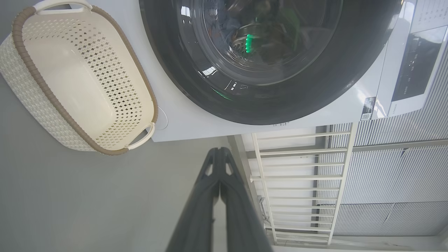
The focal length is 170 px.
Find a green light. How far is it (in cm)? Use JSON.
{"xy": [249, 37], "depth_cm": 40.9}
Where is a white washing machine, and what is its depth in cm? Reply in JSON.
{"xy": [259, 65], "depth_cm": 41.7}
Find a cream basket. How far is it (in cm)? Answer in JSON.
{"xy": [72, 71], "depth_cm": 40.8}
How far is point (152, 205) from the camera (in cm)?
59.7
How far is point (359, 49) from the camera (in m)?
0.307
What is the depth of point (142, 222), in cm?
54.9
